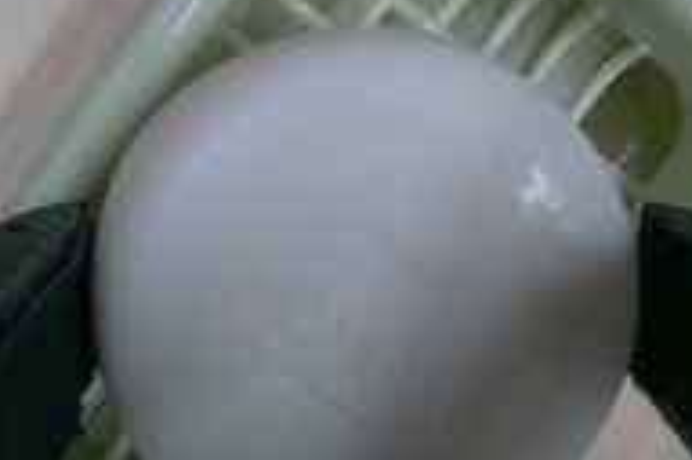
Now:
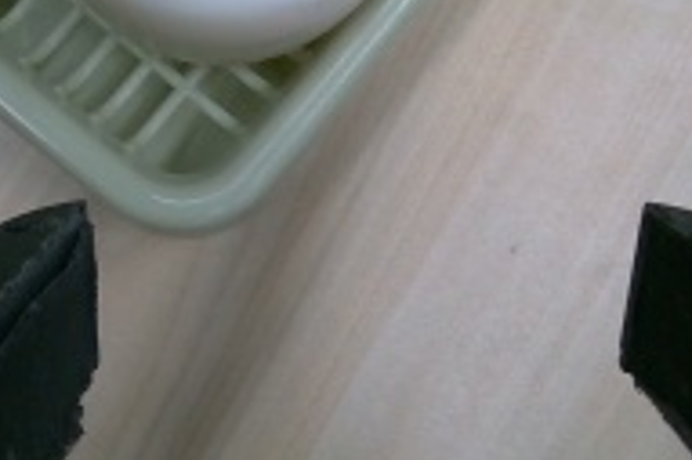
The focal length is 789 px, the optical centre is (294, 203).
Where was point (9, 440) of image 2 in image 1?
on the gripper
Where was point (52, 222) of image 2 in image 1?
on the gripper
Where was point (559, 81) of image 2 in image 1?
out of view
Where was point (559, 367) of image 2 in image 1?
out of view
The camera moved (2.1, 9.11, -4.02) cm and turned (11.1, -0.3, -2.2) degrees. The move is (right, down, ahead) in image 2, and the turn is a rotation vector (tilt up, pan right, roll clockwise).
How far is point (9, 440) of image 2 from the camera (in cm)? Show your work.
In image 1: it moves with the camera, so can't triangulate
Depth by eye ≈ 7.2 cm
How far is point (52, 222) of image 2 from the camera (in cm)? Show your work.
In image 1: it moves with the camera, so can't triangulate
Depth by eye ≈ 8.9 cm
